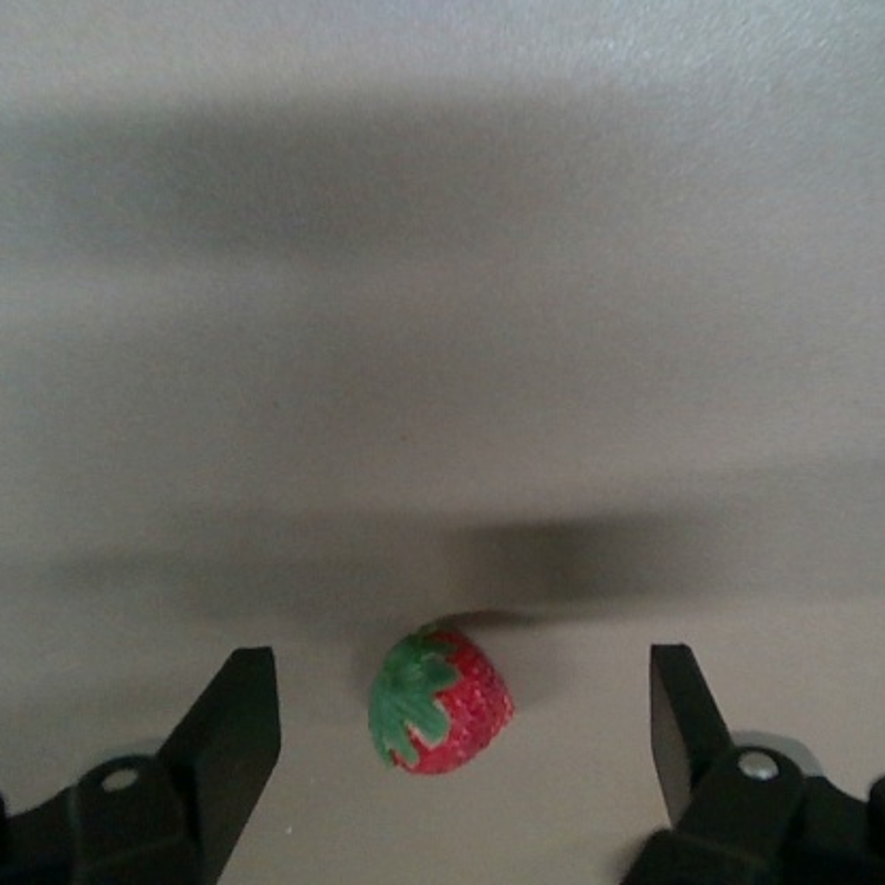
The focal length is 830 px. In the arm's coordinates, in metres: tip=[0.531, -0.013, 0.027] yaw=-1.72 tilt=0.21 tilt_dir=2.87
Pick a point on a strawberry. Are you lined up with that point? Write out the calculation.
Strawberry: pixel (439, 698)
Where the gripper would land: (474, 584)
Error right in the picture ≈ -0.007 m
Error up in the picture ≈ -0.018 m
Picture right, in the arm's axes = (cos(yaw), sin(yaw)) = (cos(-1.72), sin(-1.72)) = (-0.149, -0.989)
Picture up, in the arm's axes = (-sin(yaw), cos(yaw)) = (0.989, -0.149)
Move = error right · picture right + error up · picture up = -0.007 · (-0.149, -0.989) + (-0.018) · (0.989, -0.149) = (-0.017, 0.010) m
New position = tip + move = (0.531, -0.013) + (-0.017, 0.010) = (0.514, -0.003) m
Length of the move = √((-0.017)² + 0.010²) = 0.01972 m
Lined up (within 0.02 m)? 0.01972 < 0.02, so yes
